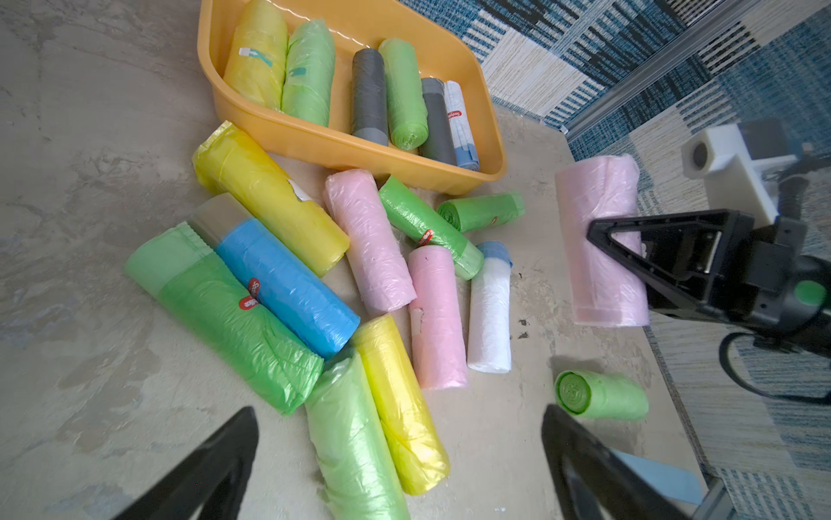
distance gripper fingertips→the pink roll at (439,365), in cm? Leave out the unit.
17.8
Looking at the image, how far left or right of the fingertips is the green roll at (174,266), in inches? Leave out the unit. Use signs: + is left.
5.9
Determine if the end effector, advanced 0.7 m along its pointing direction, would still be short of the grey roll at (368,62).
No.
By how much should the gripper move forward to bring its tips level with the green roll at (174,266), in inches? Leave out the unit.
4.1
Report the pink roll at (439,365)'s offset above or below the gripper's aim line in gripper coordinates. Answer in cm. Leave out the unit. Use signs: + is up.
-11.7
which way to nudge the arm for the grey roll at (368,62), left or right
left
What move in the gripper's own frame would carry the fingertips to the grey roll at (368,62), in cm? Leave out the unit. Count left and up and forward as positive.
4.0, 12.1, 34.9
